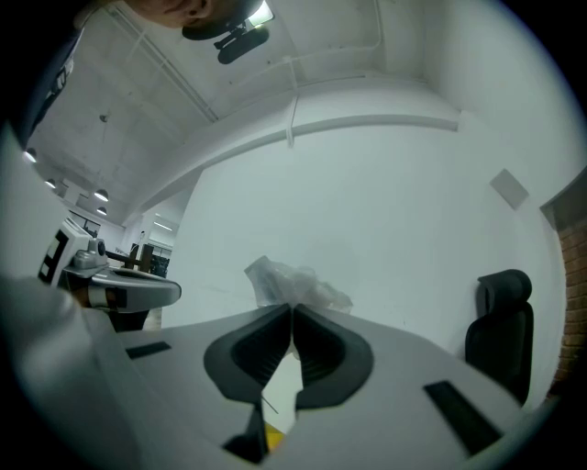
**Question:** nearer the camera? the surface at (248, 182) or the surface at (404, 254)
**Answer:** The surface at (404, 254)

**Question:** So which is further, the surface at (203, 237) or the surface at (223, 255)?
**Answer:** The surface at (203, 237)

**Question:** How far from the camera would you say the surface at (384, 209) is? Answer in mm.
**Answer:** 515 mm

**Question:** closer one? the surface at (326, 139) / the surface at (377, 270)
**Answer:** The surface at (377, 270)

